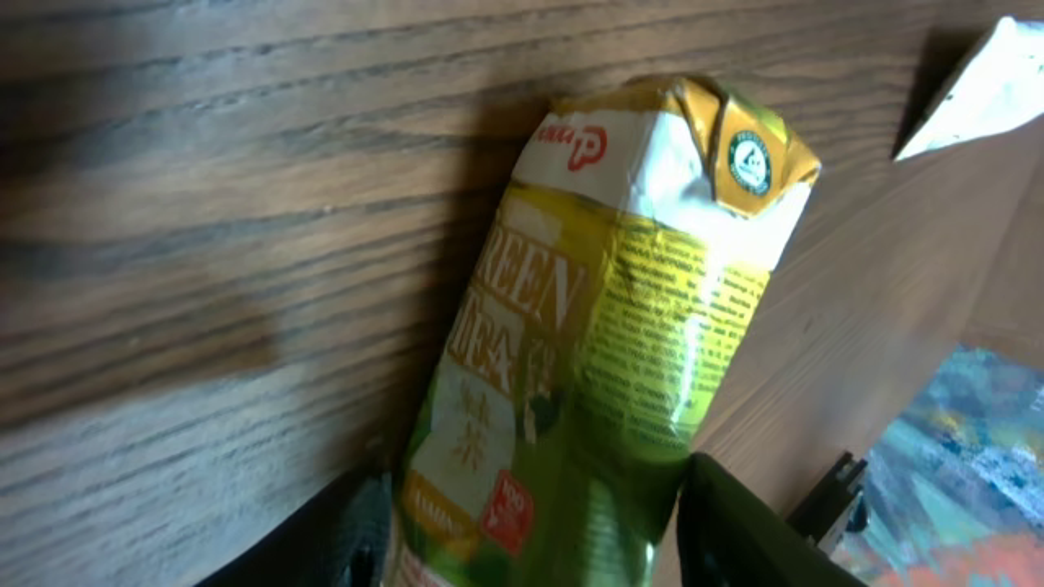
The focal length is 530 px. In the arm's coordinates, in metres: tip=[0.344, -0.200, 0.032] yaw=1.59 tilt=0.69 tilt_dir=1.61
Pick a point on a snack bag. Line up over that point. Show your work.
Snack bag: pixel (664, 173)
Going straight down, the gripper lands at: (518, 482)
Offset right in the picture ~ 0.026 m
Offset up in the picture ~ 0.053 m
Picture right, in the arm's axes = (cos(yaw), sin(yaw)) = (cos(1.59), sin(1.59)) = (-0.019, 1.000)
Picture up, in the arm's axes = (-sin(yaw), cos(yaw)) = (-1.000, -0.019)
Move = offset right * picture right + offset up * picture up = 0.026 * (-0.019, 1.000) + 0.053 * (-1.000, -0.019) = (-0.053, 0.025) m
Goal = tip + move = (0.344, -0.200) + (-0.053, 0.025) = (0.291, -0.175) m
Length of the move = sqrt((-0.053)**2 + 0.025**2) = 0.059 m
Lined up before the move (within 0.02 m)? 0.059 >= 0.02, so no
